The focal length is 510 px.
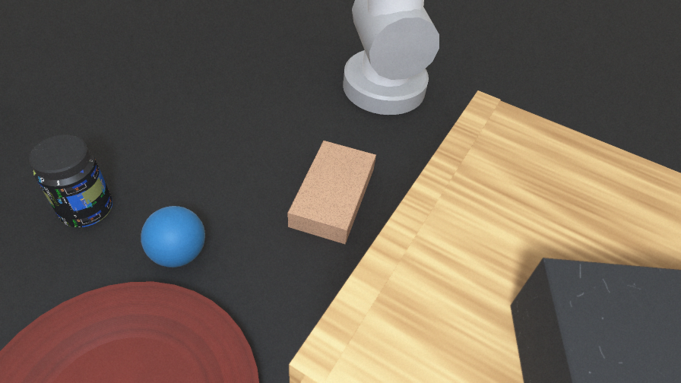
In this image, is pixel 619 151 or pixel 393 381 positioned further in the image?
pixel 619 151

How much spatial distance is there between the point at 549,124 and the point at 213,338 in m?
0.368

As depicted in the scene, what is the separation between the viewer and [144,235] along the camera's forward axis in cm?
53.1

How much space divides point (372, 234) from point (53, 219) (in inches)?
14.86

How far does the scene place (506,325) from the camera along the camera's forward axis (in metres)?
0.233

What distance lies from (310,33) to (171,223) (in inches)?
19.28

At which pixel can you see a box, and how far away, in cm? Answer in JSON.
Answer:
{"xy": [332, 192], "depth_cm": 61.5}

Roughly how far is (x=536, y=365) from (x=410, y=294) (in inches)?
2.45

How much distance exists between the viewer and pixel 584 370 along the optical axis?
0.177 metres

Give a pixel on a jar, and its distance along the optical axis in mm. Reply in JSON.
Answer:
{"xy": [71, 180], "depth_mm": 534}

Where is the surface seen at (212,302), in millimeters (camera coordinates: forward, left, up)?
(521, 131, -114)

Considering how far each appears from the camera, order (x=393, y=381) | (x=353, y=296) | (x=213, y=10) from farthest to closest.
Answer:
(x=213, y=10) → (x=353, y=296) → (x=393, y=381)

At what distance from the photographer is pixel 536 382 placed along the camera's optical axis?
203mm

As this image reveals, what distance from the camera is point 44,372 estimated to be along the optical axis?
477 millimetres

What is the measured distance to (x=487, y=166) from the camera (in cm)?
29.8

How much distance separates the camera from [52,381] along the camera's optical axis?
47.6cm

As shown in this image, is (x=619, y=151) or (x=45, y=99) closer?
(x=619, y=151)

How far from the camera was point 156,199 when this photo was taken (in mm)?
628

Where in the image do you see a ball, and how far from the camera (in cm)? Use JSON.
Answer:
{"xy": [172, 236], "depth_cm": 52.3}

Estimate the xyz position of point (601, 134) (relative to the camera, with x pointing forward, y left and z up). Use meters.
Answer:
(0.766, -0.394, 0.087)
